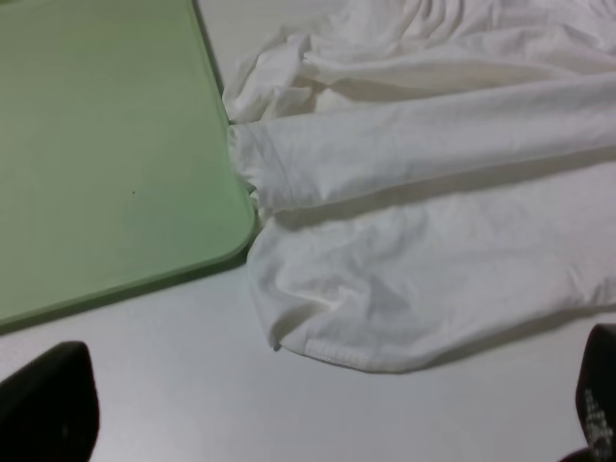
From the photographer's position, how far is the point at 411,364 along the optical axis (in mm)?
373

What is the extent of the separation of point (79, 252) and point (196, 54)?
0.721ft

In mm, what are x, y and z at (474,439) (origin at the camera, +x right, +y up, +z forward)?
(98, -124, 346)

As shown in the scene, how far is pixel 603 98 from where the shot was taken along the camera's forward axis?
476 millimetres

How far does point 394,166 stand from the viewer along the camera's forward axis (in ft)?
1.424

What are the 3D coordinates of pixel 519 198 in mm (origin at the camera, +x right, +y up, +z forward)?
(157, 22, 436)

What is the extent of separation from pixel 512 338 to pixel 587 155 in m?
0.169

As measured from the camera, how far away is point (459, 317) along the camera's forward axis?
0.388 m

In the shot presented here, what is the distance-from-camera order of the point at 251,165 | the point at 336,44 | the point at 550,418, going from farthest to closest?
the point at 336,44 → the point at 251,165 → the point at 550,418

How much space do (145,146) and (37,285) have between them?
139 mm

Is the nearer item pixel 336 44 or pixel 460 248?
pixel 460 248

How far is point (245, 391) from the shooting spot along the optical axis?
14.59 inches

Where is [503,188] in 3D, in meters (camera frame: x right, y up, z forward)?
(0.148, 0.030, 0.442)

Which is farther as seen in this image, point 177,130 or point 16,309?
point 177,130

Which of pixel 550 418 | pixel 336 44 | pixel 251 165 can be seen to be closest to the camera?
pixel 550 418

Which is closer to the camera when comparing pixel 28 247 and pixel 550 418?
pixel 550 418

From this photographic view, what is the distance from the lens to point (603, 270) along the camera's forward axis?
1.313 ft

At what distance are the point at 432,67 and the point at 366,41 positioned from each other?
0.069m

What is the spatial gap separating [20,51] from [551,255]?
501mm

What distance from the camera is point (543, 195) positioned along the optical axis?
0.436 m

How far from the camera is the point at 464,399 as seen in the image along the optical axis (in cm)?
35.9

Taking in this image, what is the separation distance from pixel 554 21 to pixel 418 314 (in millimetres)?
326

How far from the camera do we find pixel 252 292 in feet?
1.342
